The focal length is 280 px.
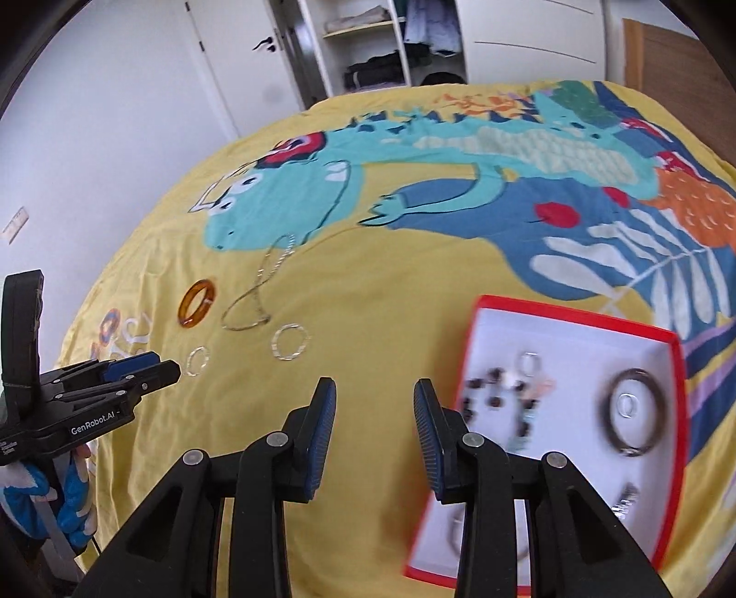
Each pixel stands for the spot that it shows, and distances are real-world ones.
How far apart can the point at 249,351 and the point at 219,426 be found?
3.38 inches

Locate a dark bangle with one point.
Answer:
[637, 410]

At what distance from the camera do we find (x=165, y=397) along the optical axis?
0.265m

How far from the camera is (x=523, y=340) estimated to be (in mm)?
214

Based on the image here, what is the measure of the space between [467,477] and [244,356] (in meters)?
0.263

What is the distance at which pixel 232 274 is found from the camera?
349 mm

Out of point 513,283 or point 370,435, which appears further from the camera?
point 513,283

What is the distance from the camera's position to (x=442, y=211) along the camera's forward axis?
12.88 inches

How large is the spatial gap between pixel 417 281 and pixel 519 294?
0.099m

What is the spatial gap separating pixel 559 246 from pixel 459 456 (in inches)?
10.64

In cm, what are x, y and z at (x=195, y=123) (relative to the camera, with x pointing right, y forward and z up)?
(-133.6, 144.0, 142.4)

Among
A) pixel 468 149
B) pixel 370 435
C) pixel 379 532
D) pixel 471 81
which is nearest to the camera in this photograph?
pixel 379 532

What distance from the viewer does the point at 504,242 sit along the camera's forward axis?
27.0 centimetres

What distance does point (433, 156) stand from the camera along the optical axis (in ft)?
1.342

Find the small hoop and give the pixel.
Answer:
(199, 360)

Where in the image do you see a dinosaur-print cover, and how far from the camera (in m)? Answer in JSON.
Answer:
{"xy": [322, 193], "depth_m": 0.422}

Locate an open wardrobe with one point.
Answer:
[377,46]

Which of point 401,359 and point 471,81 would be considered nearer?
point 401,359

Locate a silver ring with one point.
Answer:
(529, 364)

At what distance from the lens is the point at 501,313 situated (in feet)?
0.693

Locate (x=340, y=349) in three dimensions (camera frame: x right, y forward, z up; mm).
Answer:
(-30, 253, -32)

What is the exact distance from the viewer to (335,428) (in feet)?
0.694

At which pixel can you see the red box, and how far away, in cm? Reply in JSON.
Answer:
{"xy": [575, 318], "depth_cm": 18.4}
